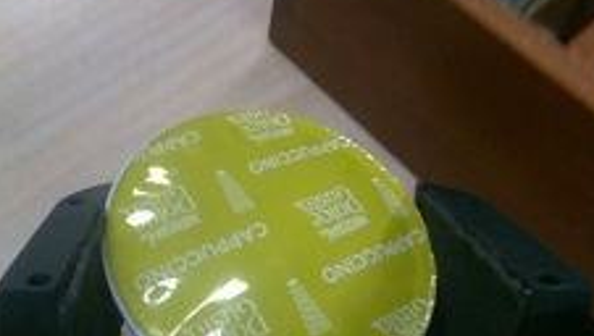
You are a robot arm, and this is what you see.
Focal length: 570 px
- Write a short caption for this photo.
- Cappuccino capsule between gripper jaws
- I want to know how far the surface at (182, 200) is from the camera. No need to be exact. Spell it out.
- Eight centimetres.
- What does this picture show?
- A shiny yellow-green Dolce Gusto cappuccino capsule sits between two black gripper fingers above a pale wood-grain surface, with part of a brown wooden box at the upper right.
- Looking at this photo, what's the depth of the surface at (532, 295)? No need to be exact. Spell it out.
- Seven centimetres.
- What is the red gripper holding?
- The gripper is black, not red; it's holding a coffee capsule.
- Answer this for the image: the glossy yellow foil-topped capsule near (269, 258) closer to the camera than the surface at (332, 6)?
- Yes.
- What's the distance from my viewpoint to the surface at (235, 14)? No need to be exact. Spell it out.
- Seventeen centimetres.
